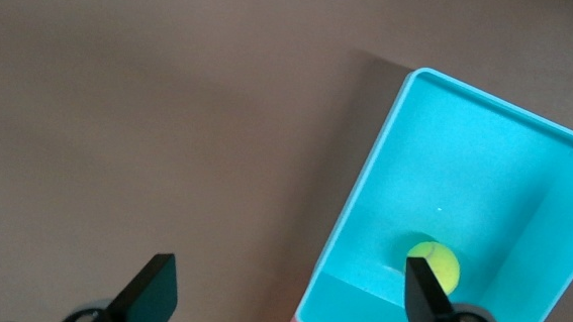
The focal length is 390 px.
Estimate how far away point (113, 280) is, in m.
0.586
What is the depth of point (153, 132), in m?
0.529
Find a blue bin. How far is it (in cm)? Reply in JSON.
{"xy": [466, 172], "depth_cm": 49.7}
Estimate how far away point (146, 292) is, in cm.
12.3
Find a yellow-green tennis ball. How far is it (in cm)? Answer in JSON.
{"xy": [444, 263], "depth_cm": 47.1}
